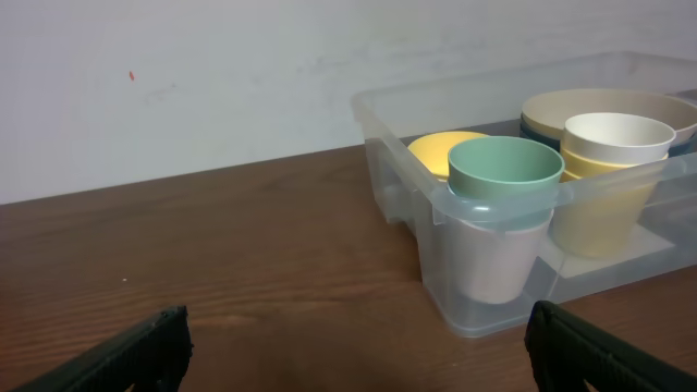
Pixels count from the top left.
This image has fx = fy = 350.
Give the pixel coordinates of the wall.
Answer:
column 218, row 76
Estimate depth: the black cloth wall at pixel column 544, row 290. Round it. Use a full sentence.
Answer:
I can't tell, because I don't see any black cloth wall.
